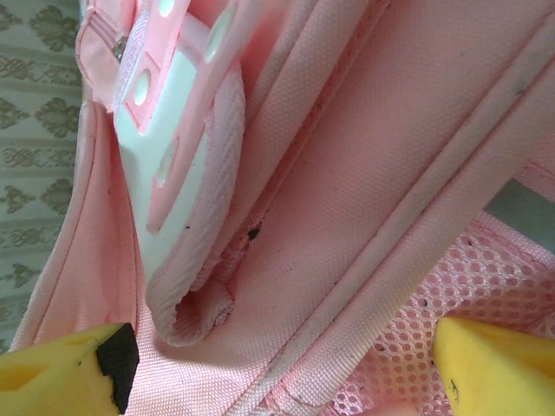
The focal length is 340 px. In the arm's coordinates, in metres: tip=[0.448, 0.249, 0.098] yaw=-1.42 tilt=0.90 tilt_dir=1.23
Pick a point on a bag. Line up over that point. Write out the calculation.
Bag: pixel (305, 185)
Going straight down, the gripper lands at: (284, 336)
Gap right in the image ≈ 0.005 m
Gap up in the image ≈ 0.042 m
Image right, in the arm's axes = (cos(yaw), sin(yaw)) = (cos(-1.42), sin(-1.42)) = (0.150, -0.989)
Image up, in the arm's axes = (-sin(yaw), cos(yaw)) = (0.989, 0.150)
Move = gap right · image right + gap up · image up = 0.005 · (0.150, -0.989) + 0.042 · (0.989, 0.150) = (0.042, 0.001) m
Target = tip + move = (0.448, 0.249) + (0.042, 0.001) = (0.490, 0.250) m
Distance to move = √(0.042² + 0.001²) = 0.042 m
Lined up before moving (within 0.02 m)? 0.042 ≥ 0.02, so no
